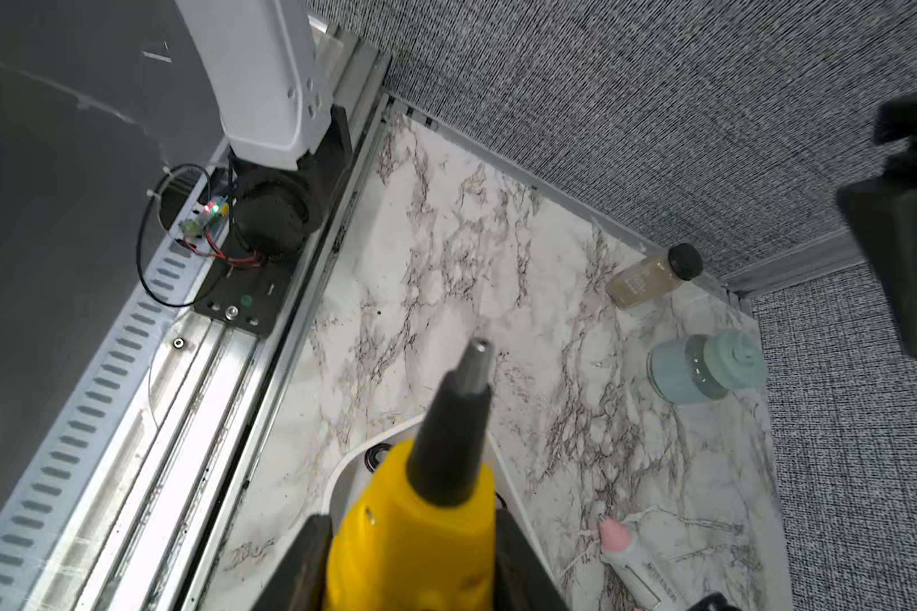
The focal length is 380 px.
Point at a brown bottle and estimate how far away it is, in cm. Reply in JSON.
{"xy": [652, 274], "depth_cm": 49.3}
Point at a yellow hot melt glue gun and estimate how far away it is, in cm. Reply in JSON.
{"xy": [409, 557], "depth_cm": 6.8}
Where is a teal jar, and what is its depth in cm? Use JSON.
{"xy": [706, 366], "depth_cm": 45.8}
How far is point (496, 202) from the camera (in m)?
0.54
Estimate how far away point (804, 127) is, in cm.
44.8
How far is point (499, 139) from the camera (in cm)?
56.8
